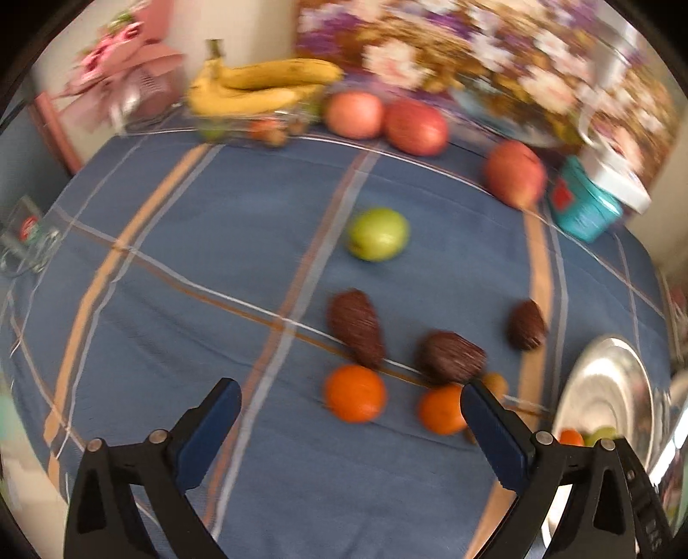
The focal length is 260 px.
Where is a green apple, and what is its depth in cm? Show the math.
Position in the image: (377, 233)
Edges: (378, 207), (378, 262)
Size in the image = 262 - 207 = 55 px
Real size ~ 4.3 cm
Depth = focal length * real size / size in the image = 260 * 4.3 / 55 = 20.3 cm
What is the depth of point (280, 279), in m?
0.204
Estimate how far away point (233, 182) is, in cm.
24.7
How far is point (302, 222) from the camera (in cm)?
22.7
